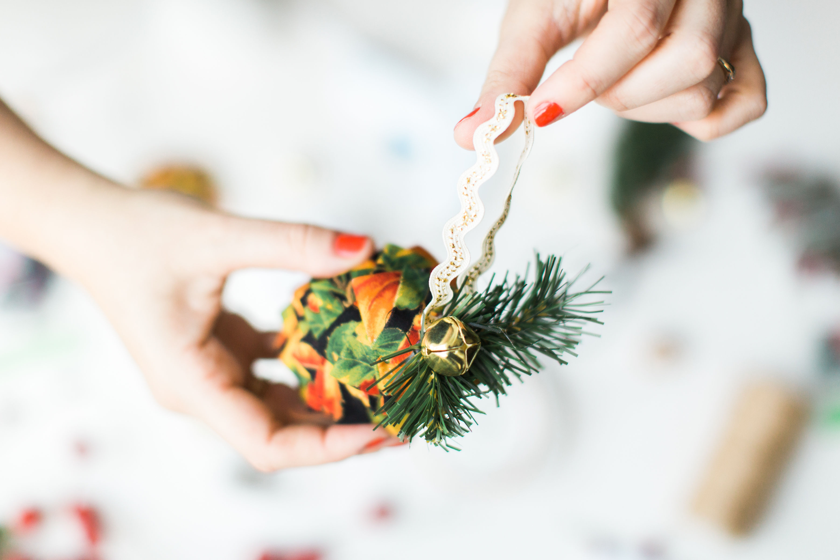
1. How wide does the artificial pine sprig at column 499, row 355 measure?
4.1 centimetres
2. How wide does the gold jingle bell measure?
2.2 centimetres
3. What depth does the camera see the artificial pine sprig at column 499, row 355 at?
24.5 centimetres
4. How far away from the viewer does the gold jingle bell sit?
21.9 centimetres
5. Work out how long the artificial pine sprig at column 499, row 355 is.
10.5 centimetres
